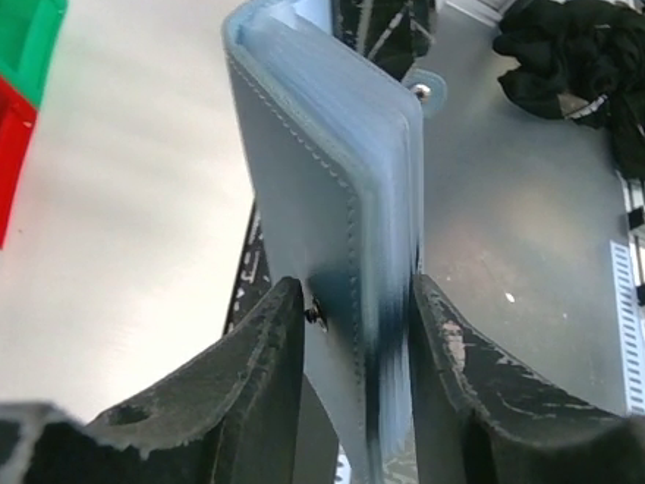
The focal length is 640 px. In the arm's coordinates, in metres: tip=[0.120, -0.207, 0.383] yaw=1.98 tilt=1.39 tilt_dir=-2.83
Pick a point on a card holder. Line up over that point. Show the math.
Card holder: at (327, 115)
Where the gripper would land: (352, 284)
Offset right in the image ≈ -0.023 m
Offset up in the image ≈ 0.018 m
Image right, in the arm's axes = (cos(yaw), sin(yaw)) = (cos(1.98), sin(1.98)) = (-0.398, 0.917)
Image up, in the arm's axes = (-sin(yaw), cos(yaw)) = (-0.917, -0.398)
Move = offset right × image right + offset up × image up = -0.023 × (-0.398, 0.917) + 0.018 × (-0.917, -0.398) = (-0.007, -0.028) m
Goal = tip + move = (0.120, -0.207) + (-0.007, -0.028) = (0.113, -0.235) m
Distance to move = √((-0.007)² + (-0.028)²) = 0.029 m
Lined up before the move (within 0.02 m)? 0.029 ≥ 0.02, so no
